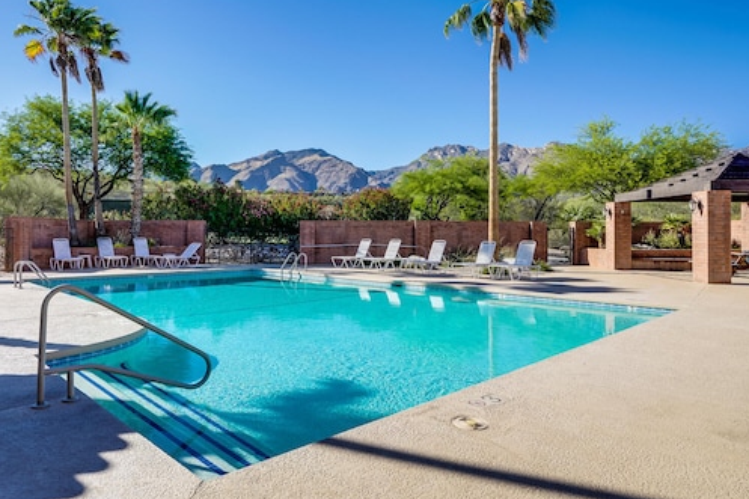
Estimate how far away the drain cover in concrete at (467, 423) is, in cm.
321.1
